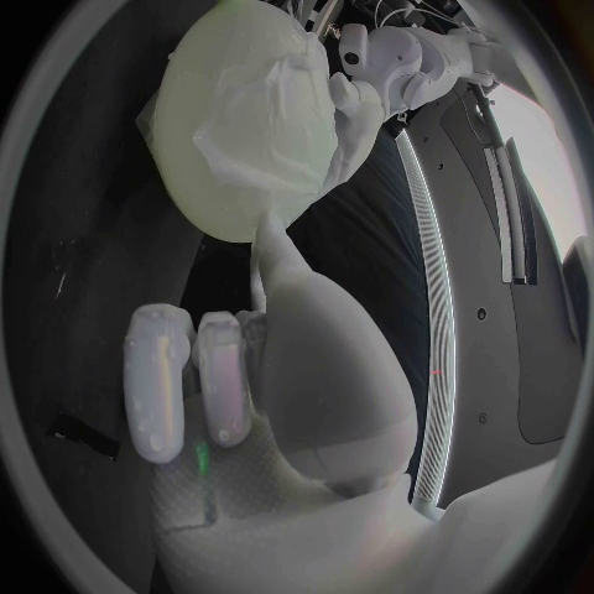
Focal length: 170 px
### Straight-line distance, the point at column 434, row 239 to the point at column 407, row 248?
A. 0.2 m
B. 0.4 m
B

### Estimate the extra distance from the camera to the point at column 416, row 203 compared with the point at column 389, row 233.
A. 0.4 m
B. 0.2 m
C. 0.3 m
C

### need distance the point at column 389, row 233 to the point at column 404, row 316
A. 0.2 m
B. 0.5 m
B

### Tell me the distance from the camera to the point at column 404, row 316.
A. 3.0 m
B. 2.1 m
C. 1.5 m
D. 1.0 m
D

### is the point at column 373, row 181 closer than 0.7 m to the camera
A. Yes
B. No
B

